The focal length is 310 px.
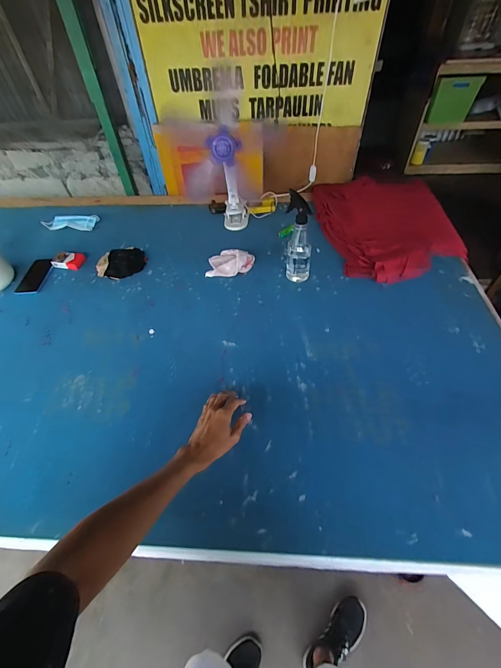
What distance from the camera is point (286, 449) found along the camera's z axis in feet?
2.030

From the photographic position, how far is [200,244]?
1090 millimetres

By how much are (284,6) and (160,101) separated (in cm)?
51.1

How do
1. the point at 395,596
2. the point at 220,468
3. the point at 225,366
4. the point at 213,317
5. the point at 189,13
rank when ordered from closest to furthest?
the point at 220,468
the point at 225,366
the point at 213,317
the point at 189,13
the point at 395,596

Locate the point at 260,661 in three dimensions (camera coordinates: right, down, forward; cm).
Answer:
(3.5, 110.6, 103.0)

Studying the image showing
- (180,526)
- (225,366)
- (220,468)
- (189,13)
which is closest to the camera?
(180,526)

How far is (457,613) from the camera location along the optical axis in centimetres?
109.2

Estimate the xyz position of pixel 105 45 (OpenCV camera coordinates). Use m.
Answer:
(-0.515, -1.028, 1.099)

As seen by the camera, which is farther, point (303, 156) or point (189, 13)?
point (303, 156)

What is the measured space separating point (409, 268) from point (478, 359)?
30.6 centimetres

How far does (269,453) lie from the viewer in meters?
0.616

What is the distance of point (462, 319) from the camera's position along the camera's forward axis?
79.8cm

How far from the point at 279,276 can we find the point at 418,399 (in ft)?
1.659

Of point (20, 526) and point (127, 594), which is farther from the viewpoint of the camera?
point (127, 594)

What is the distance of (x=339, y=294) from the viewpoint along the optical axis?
874 millimetres

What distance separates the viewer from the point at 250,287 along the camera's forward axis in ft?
3.047

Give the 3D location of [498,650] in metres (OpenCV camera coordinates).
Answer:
(0.834, 1.064, 1.031)

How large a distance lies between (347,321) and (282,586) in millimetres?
1040

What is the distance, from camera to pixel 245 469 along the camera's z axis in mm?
596

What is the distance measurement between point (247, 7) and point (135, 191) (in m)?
0.789

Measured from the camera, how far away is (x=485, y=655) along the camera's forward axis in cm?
103.1

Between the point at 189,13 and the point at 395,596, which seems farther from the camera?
the point at 395,596

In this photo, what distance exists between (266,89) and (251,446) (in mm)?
1222
